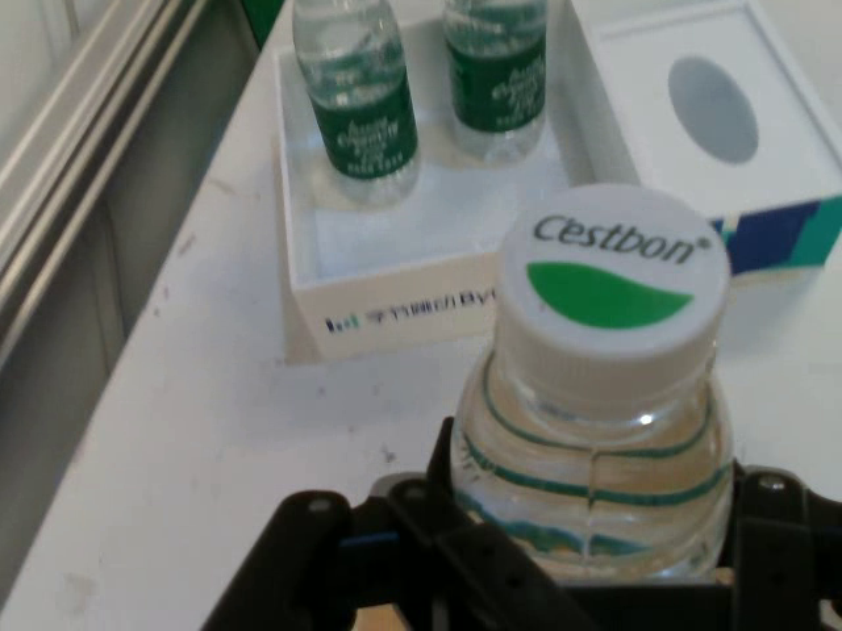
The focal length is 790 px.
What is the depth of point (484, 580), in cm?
10.2
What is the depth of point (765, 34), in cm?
46.3
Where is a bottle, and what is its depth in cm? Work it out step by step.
Location: (349, 49)
Edges: (314, 107), (409, 91)
Apparent span = sqrt((409 - 314)^2 + (107 - 91)^2) = 96 px
Actual span: about 5.6 cm
Distance from the camera = focal length * actual span / apparent span = 790 * 5.6 / 96 = 46.1 cm
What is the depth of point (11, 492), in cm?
72.5
